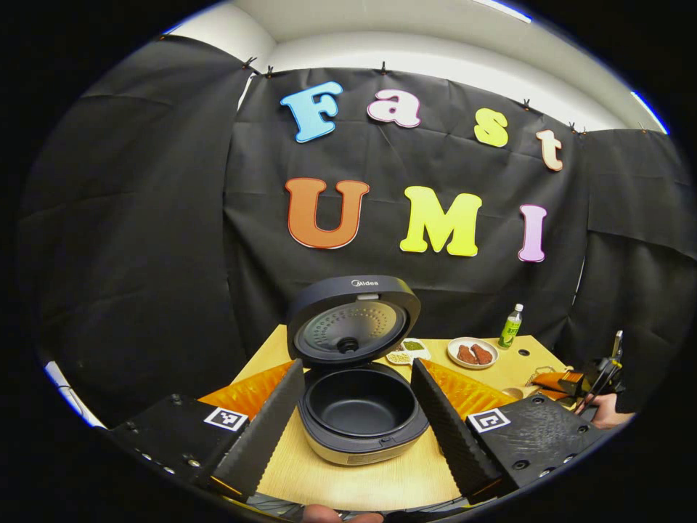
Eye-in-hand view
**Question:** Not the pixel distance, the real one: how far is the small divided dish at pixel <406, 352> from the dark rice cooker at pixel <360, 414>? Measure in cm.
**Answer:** 35 centimetres

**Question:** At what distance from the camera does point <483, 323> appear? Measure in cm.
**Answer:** 90 centimetres

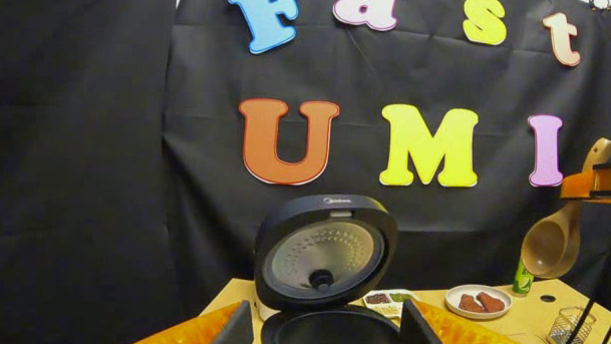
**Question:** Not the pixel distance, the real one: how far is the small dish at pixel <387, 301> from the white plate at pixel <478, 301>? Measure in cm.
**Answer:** 25 centimetres

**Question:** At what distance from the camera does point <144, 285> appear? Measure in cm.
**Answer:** 83 centimetres

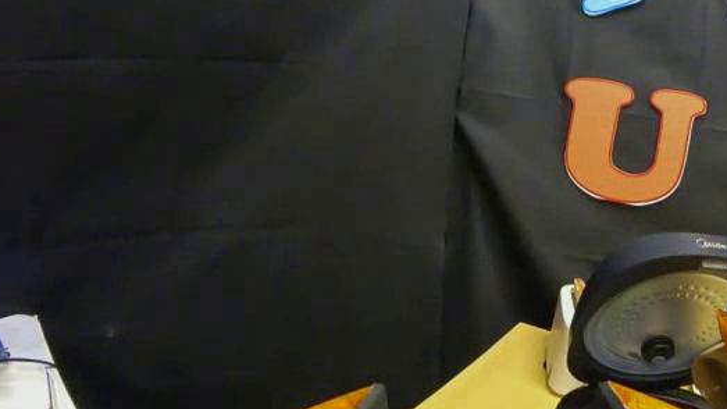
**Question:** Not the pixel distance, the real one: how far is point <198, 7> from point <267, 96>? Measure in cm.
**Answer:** 22 centimetres

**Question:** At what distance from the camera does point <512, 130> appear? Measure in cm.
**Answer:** 92 centimetres

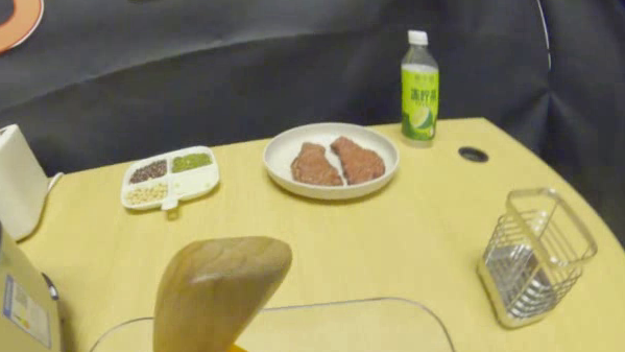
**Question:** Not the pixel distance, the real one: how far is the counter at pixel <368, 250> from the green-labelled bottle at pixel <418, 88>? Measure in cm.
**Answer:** 31 centimetres

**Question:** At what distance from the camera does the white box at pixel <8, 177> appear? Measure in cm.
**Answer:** 34 centimetres

